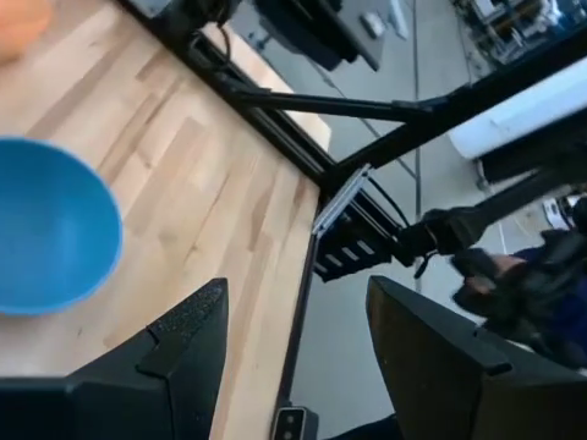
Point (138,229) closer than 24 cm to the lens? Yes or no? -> No.
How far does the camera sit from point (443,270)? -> ~319.0 cm.
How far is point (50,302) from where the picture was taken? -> ~30.4 cm.
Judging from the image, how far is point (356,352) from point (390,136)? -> ~162.5 cm.
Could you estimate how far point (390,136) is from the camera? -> ~65.1 cm.
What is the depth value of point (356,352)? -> ~204.8 cm.
